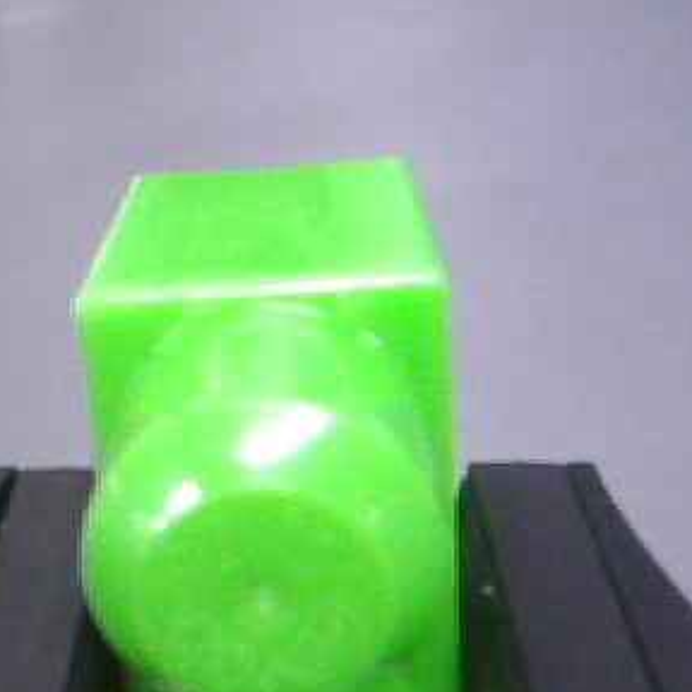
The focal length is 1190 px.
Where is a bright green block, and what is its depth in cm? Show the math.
Pixel: (275, 558)
Endpoints: (93, 502), (454, 495)
Size in pixels = √((454 - 93)² + (502 - 495)²) = 361 px
True size ≈ 2.8 cm
Distance from the camera = focal length · true size / size in pixels = 1190 · 2.8 / 361 = 9.2 cm
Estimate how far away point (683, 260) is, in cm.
168.7
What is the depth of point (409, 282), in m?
0.10
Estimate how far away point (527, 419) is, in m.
1.50
